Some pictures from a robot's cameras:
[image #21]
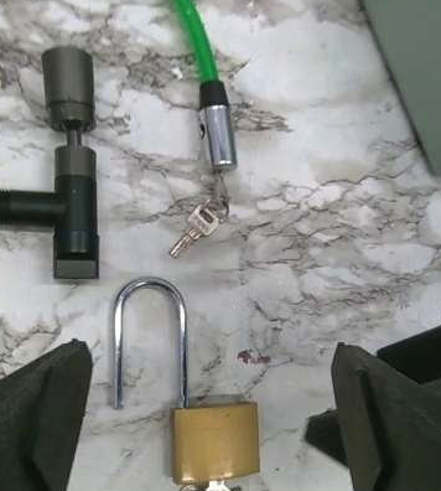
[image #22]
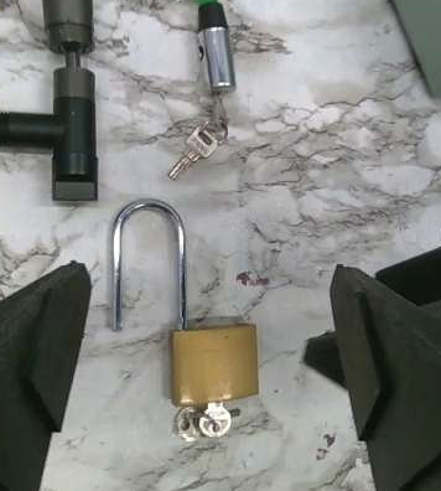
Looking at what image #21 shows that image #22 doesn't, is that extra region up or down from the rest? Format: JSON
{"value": "up"}
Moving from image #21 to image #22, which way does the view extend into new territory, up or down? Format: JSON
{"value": "down"}
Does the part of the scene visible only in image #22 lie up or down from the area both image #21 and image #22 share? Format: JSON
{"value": "down"}
